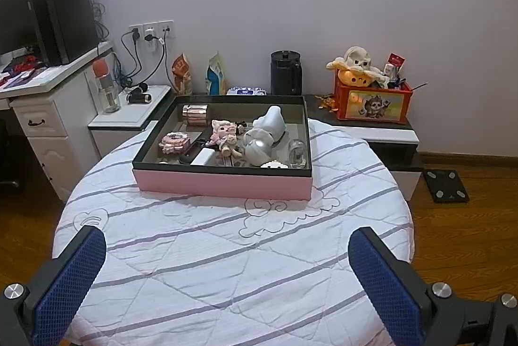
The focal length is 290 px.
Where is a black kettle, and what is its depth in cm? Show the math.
Position in the image: (285, 73)
Edge pixels: (270, 73), (302, 73)
Size in the image = 302 - 270 = 32 px
Actual size ≈ 14.0 cm
Depth = focal length * actual size / size in the image = 290 * 14.0 / 32 = 126.9 cm
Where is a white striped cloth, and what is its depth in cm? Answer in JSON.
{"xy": [230, 271], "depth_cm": 34.1}
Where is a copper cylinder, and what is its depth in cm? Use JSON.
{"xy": [194, 114], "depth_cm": 60.2}
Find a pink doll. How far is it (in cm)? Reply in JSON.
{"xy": [224, 134], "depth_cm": 50.7}
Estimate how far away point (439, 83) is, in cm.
116.9
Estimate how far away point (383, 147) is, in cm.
106.8
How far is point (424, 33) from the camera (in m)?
1.056
